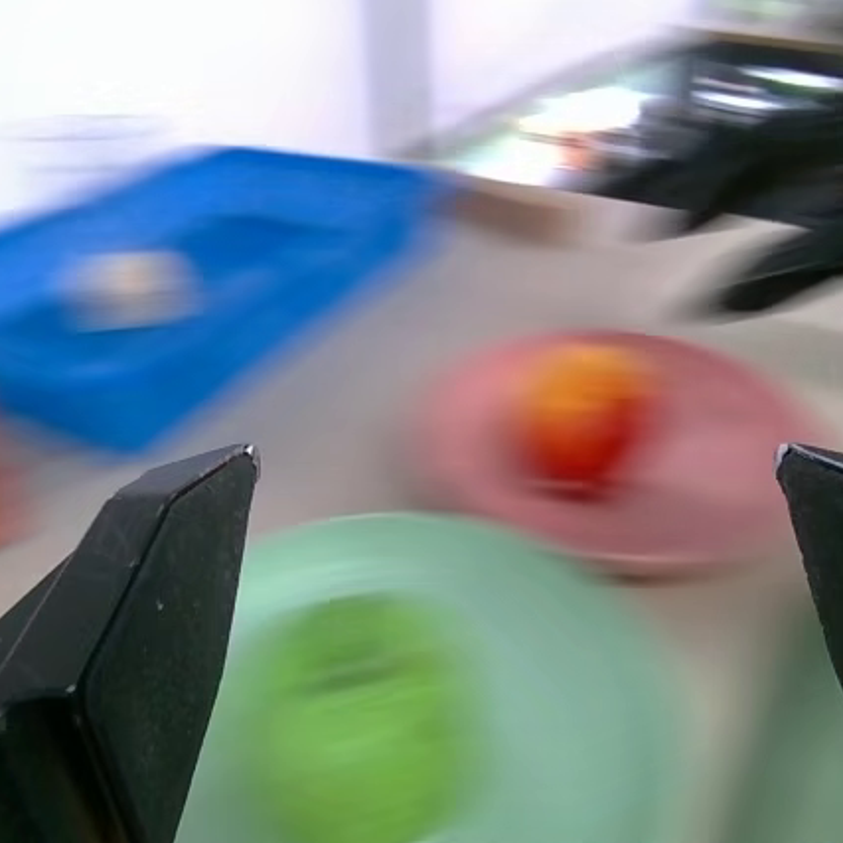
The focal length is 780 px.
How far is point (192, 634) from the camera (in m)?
0.078
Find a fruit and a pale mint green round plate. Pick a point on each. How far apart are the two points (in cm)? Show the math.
Fruit: pixel (585, 405), depth ≈ 33.4 cm
Pale mint green round plate: pixel (595, 697), depth ≈ 25.5 cm
Offset across the image ≈ 9.9 cm
Depth offset = 33.4 - 25.5 = 7.9 cm
Distance = sqrt(offset across the image^2 + depth offset^2) = sqrt(9.9^2 + 7.9^2) = 12.7 cm
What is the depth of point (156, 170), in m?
0.616
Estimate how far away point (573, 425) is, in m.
0.336
